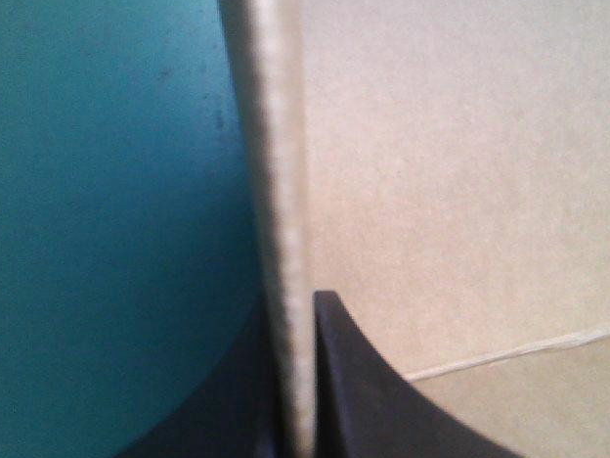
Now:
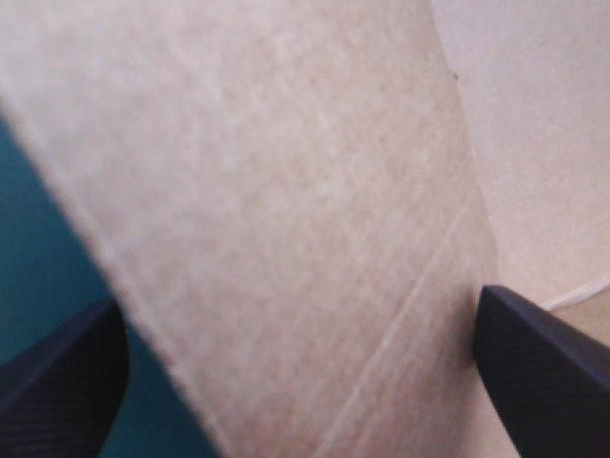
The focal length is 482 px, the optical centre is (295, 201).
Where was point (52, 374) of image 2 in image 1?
on the gripper
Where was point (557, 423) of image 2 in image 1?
on the gripper
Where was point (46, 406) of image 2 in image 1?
on the gripper
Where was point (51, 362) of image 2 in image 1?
on the gripper
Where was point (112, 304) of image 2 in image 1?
on the gripper
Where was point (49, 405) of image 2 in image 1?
on the gripper
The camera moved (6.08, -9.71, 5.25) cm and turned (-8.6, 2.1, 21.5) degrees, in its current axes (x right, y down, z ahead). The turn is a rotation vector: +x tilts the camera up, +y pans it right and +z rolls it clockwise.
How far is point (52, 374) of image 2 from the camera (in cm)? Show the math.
Same point in image 1: it moves with the camera, so can't triangulate
Depth by eye ≈ 8.7 cm
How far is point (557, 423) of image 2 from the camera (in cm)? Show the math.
Same point in image 1: it moves with the camera, so can't triangulate
Depth by eye ≈ 8.8 cm
